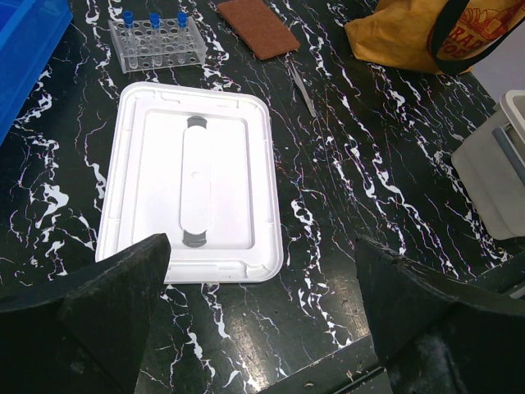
How far away along the pointing direction is the white tray located at (195, 180) from the gripper fingertips? Roughly is fine. Write numbers in words. Answer: nine inches
Test item: indicate whether the white tray located at (195, 180) is located left or right of the gripper. Answer: left
